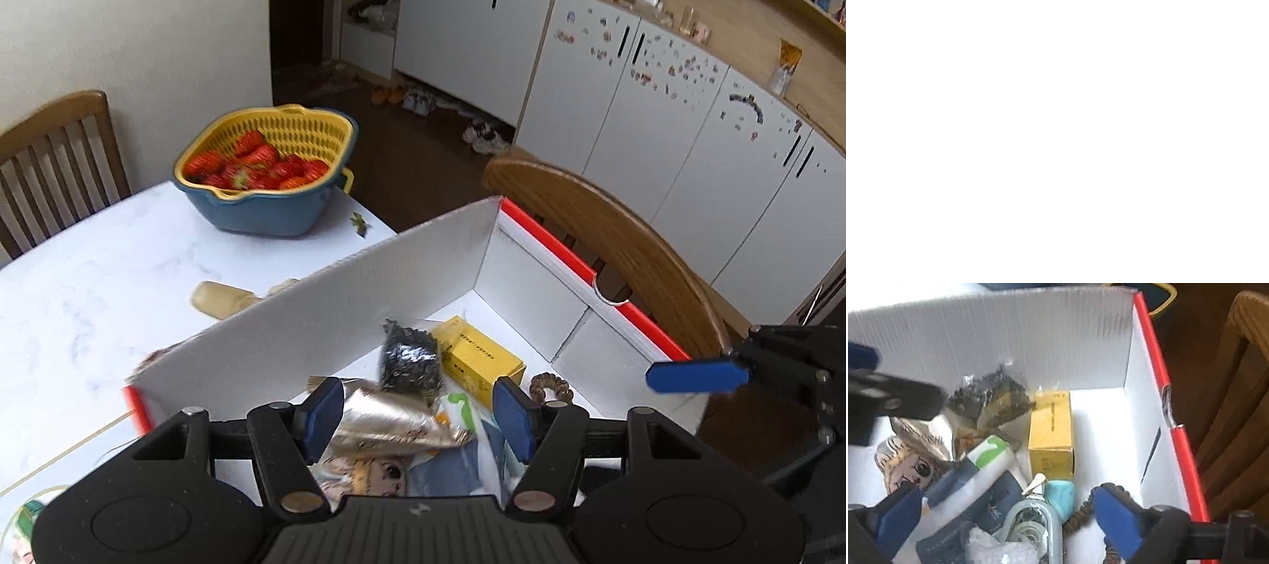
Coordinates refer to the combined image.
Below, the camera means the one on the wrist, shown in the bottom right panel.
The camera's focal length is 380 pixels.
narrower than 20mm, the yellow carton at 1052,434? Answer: Nope
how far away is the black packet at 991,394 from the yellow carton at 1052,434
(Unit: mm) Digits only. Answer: 52
